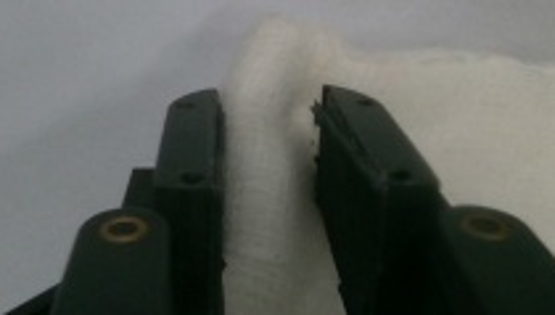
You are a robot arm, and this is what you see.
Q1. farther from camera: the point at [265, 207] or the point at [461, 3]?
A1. The point at [461, 3]

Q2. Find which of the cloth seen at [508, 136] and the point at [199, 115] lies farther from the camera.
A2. The cloth seen at [508, 136]

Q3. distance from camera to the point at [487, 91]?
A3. Around 10.9 cm

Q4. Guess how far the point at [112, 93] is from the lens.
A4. Around 11.7 cm

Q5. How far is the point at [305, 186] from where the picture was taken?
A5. Around 9.5 cm

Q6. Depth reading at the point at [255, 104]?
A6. Around 9.4 cm

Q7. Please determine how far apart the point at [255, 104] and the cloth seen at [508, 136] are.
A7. Around 4.8 cm

